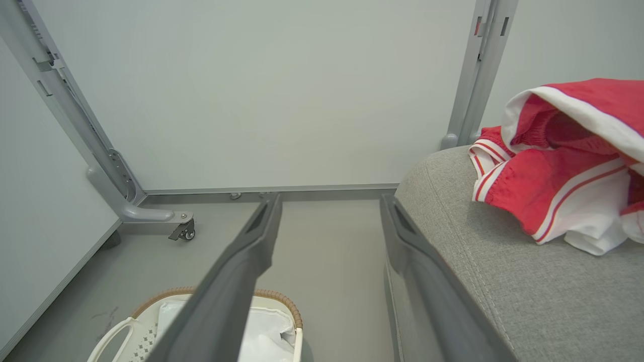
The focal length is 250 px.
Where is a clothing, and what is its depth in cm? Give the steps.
Position in the image: (558, 166)
Edges: (555, 83), (555, 238)
Span in the image = 238 − 83 = 155 px
True span ≈ 13.5 cm
Distance = focal length × true span / span in the image = 250 × 13.5 / 155 = 21.8 cm
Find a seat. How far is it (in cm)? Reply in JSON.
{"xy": [502, 282], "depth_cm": 21.2}
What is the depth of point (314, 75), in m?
0.584
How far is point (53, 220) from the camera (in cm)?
52.6
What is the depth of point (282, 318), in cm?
41.5
